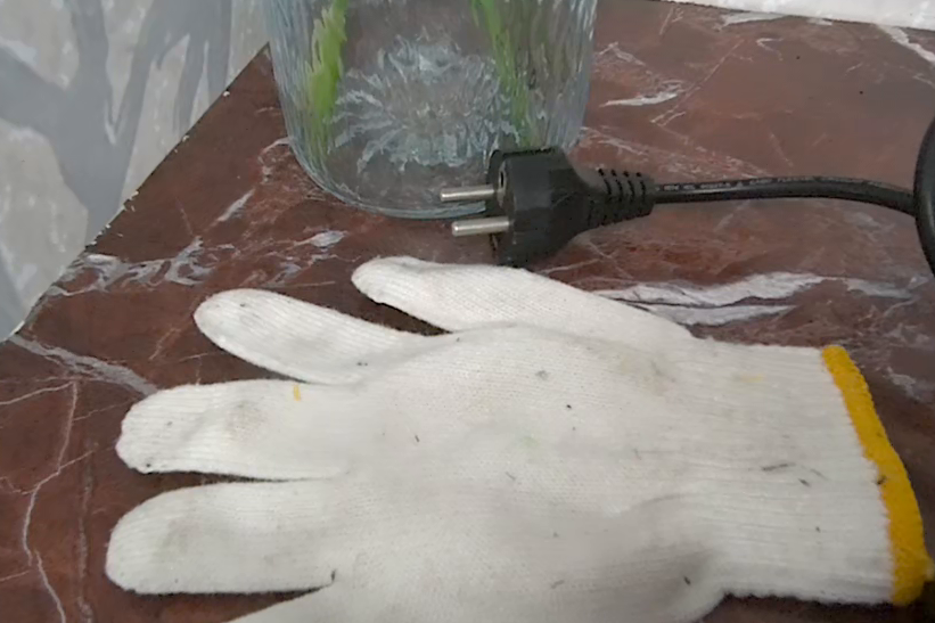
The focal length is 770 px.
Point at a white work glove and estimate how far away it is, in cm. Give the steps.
Location: (540, 477)
Opposite edges: (113, 530), (863, 389)
Size in the image = sqrt((863 - 113)**2 + (530 - 389)**2) = 763 px
Real size ~ 20.9 cm
Distance = focal length * real size / size in the image = 770 * 20.9 / 763 = 21.1 cm
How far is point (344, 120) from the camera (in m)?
0.271
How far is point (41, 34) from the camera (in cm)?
31.3
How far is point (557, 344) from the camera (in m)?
0.232
